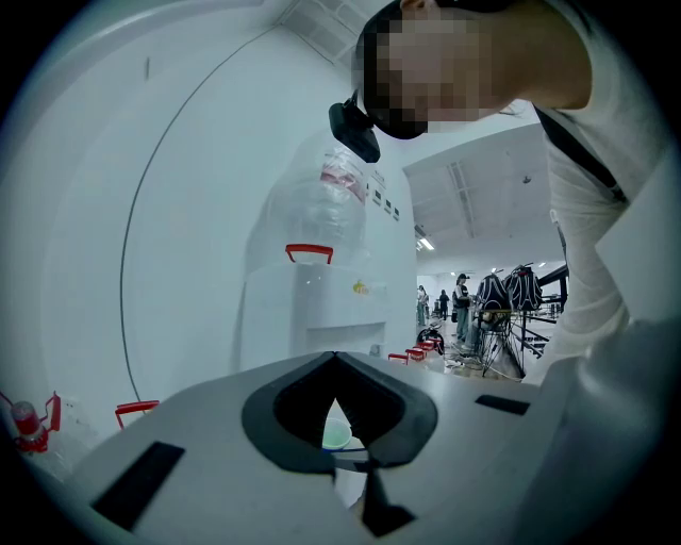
the point at 233,337 range from camera:
38.2 cm
closest to lens, the point at 419,246 or the point at 322,346:
The point at 322,346
the point at 360,198-to-point at 469,164 depth gap:
202.8 cm
the point at 396,334 depth from viewpoint:
108.1 cm
camera-to-point at 430,256 distance:
574.0 cm
